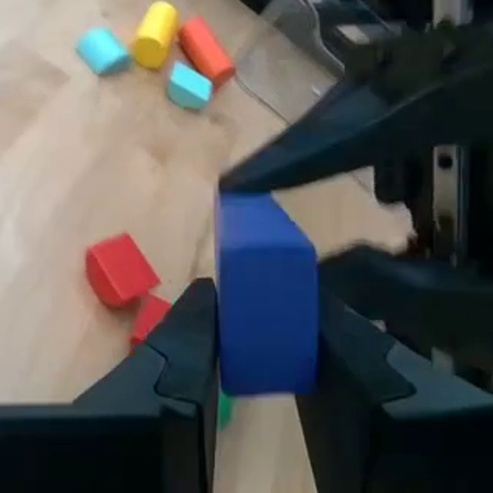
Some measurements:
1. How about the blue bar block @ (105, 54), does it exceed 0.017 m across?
yep
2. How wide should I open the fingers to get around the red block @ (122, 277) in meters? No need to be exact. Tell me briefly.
The red block @ (122, 277) measures 0.03 m across.
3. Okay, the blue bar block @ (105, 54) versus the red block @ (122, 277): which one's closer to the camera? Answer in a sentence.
Of the blue bar block @ (105, 54) and the red block @ (122, 277), the one in front from the camera's view is the red block.
